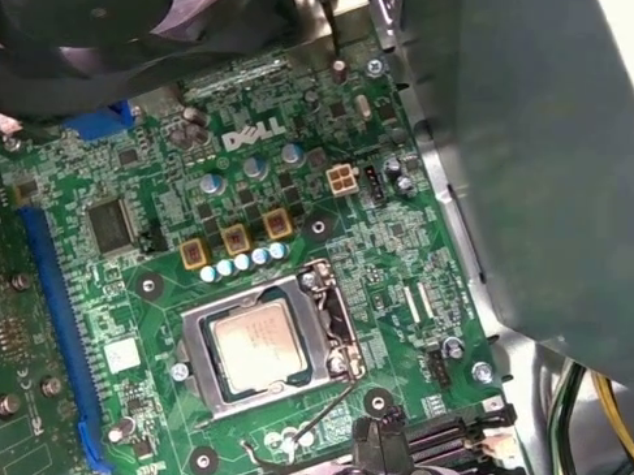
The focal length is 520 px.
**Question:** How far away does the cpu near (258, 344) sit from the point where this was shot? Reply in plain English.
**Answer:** The camera sees the cpu near (258, 344) at a depth of 208 mm.

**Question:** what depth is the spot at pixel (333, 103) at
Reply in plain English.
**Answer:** The depth at the spot at pixel (333, 103) is 215 mm.

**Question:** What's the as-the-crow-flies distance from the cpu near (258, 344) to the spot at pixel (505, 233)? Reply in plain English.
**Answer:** The direct distance between the cpu near (258, 344) and the spot at pixel (505, 233) works out to 105 mm.

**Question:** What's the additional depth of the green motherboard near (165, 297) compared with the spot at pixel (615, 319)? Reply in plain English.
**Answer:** Measured from the camera, the green motherboard near (165, 297) sits behind the spot at pixel (615, 319) by 119 mm.

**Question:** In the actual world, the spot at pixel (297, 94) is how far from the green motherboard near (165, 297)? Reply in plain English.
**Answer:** The actual distance between the spot at pixel (297, 94) and the green motherboard near (165, 297) is close to 101 mm.

